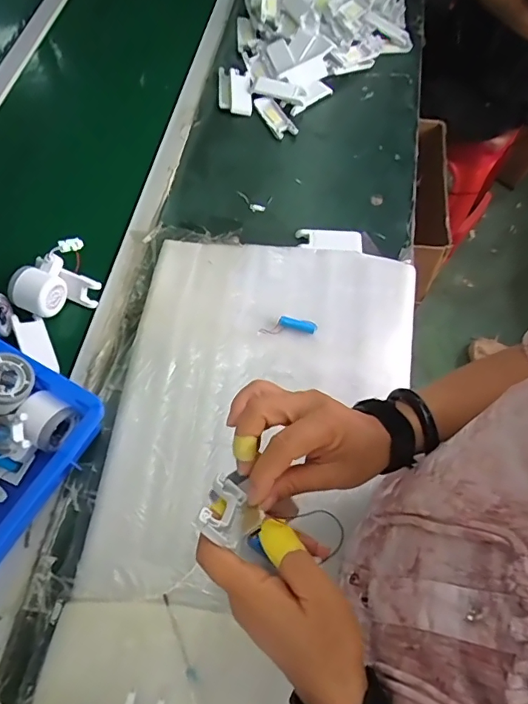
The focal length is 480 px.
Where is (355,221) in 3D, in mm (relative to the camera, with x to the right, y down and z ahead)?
(147, -208, 772)

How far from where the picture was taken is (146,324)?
660 mm

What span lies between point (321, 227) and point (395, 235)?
0.118 meters

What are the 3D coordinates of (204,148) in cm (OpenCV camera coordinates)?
(-9.9, -34.1, 81.1)

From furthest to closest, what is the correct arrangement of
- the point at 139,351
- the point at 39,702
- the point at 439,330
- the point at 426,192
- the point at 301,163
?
the point at 439,330, the point at 426,192, the point at 301,163, the point at 139,351, the point at 39,702

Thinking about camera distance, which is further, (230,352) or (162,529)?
(230,352)

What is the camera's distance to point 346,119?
0.888 meters

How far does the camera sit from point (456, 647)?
0.263 metres

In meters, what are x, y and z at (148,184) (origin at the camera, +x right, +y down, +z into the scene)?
(-0.185, -0.268, 0.773)

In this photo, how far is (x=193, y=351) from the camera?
0.654 meters

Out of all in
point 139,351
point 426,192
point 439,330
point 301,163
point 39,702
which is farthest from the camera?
point 439,330

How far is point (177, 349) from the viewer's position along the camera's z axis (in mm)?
655

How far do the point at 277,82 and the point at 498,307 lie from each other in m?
1.095

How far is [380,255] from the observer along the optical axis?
2.438ft

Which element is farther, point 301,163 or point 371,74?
point 371,74

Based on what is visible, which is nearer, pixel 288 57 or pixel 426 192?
pixel 288 57

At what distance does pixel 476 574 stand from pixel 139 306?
53.8 cm

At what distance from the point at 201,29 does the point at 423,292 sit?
2.370ft

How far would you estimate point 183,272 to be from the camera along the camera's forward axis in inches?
27.96

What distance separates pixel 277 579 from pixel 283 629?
0.088 feet

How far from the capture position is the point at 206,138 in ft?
2.710

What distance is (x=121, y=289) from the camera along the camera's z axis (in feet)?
2.282

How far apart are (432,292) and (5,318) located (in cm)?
129.6
